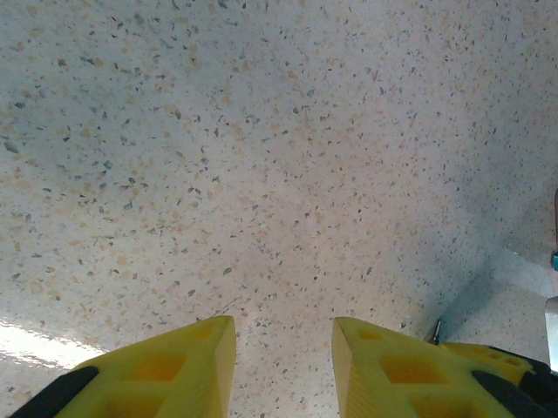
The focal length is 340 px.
depth check: pixel (352, 251) vs pixel (170, 212), which is farther
Pixel (352, 251)
Along the viewing direction, how far away is pixel (406, 197)? No need to be exact.
0.21 metres
between pixel (255, 360) and pixel (57, 259) which is further from camera
Pixel (255, 360)
Looking at this photo, is pixel (432, 247) or pixel (426, 106) farther from where the picture was taken?
Pixel (432, 247)
Measure how far pixel (406, 197) and pixel (426, 106) are from each other. No need to be exact.
0.06 metres
